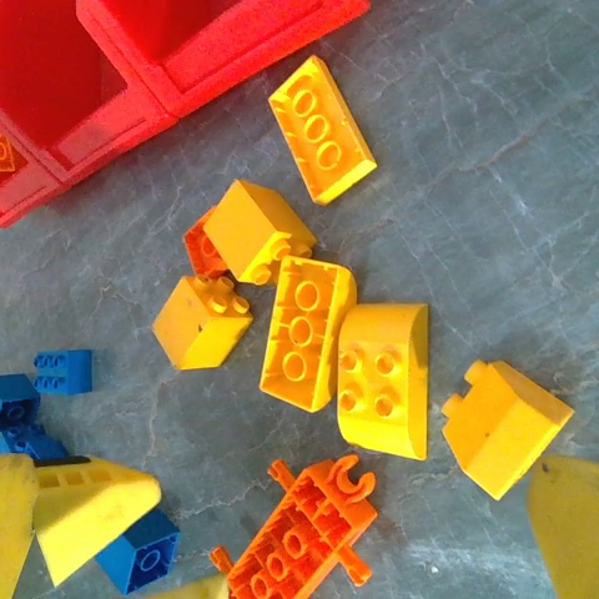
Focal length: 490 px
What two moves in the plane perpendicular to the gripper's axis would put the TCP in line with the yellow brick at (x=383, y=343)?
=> The gripper should go 39 mm right and 28 mm down.
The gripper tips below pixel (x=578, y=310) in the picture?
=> Yes.
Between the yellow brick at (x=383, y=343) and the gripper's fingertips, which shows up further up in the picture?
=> In the picture, the yellow brick at (x=383, y=343) appears further up.
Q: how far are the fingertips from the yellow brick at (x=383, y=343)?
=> I'd put it at 107 mm.
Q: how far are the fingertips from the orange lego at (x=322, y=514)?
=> I'd put it at 126 mm.
